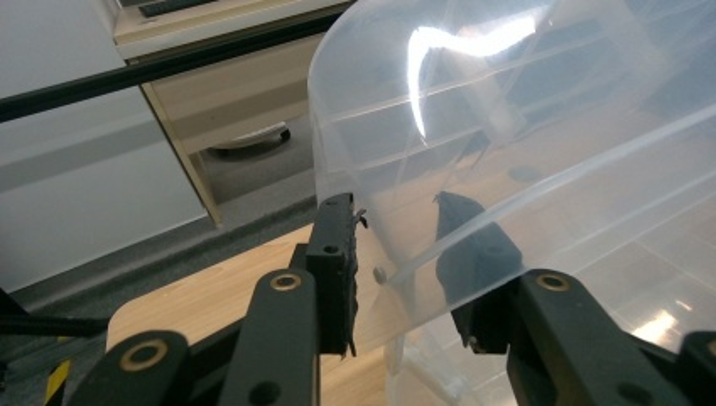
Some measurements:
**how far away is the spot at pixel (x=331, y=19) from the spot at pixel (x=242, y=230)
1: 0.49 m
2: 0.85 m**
2

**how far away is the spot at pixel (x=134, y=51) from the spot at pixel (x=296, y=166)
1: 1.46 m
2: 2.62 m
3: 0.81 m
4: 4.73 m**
3

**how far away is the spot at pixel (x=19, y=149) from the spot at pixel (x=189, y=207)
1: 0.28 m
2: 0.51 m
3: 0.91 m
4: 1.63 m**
2

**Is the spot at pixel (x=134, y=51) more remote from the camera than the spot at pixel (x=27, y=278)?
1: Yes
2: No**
2

